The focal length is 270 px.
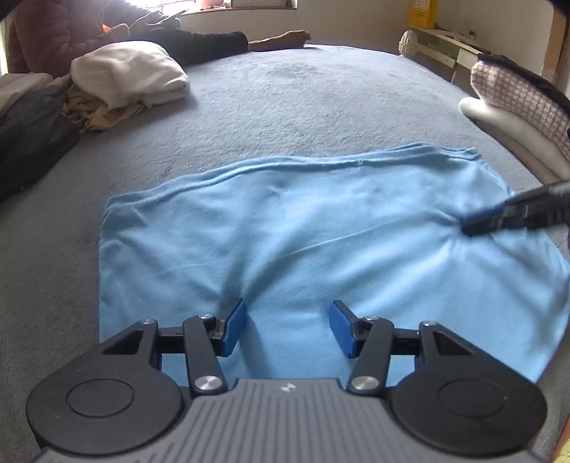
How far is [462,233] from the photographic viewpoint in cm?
20.7

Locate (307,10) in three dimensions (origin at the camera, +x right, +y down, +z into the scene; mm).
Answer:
(114, -1357, 1140)

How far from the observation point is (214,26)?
1.107 meters

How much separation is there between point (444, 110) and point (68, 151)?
0.685 metres

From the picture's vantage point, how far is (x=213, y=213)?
19.5cm

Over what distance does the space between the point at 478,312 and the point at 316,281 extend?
0.438 ft

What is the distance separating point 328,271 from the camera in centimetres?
17.6

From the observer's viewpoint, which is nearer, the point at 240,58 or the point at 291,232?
the point at 291,232

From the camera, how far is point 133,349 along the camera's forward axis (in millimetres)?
72

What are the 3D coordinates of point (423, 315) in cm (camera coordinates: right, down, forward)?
(9.3, 5.4, 16.0)

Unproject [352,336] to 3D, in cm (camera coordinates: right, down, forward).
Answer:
(2.4, 3.7, 9.1)

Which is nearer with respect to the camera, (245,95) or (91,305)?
(91,305)

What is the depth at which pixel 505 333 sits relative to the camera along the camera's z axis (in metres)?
0.147

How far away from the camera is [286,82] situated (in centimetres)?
42.9

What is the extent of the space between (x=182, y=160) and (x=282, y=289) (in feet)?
0.594

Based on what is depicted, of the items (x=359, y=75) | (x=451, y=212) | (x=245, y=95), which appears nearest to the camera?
(x=451, y=212)

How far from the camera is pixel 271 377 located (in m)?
0.131

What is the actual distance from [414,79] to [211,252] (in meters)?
0.712

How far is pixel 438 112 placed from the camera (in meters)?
0.412

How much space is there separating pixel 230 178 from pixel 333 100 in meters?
0.266

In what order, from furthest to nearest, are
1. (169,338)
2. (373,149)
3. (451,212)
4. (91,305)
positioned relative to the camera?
(373,149) → (451,212) → (91,305) → (169,338)

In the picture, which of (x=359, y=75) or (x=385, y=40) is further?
(x=385, y=40)

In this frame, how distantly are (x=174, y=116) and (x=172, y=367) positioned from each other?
335mm
